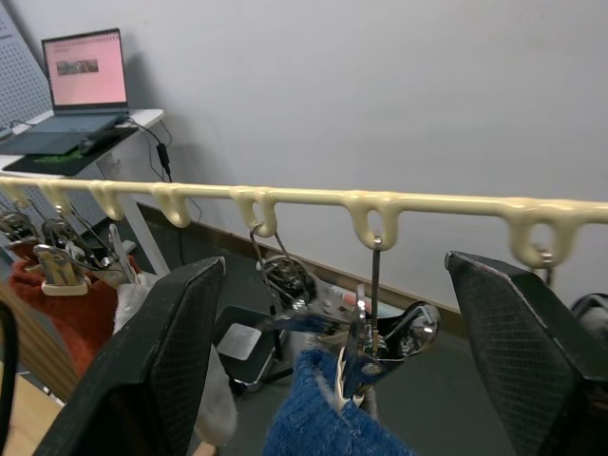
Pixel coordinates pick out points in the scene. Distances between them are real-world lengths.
Work out how far point x=531, y=328 is from point x=174, y=333.

6.7 cm

Where along the depth axis is point x=207, y=341, counting from the camera?

9.0 cm

distance from camera to point x=539, y=439?

6.6 cm

If I'm looking through this camera, how far away is point x=522, y=366?

7.0 cm

When you look at this photo, can you tell me which of the two, point x=174, y=333 or point x=261, y=365, is positioned farther away from the camera that took it?

point x=261, y=365

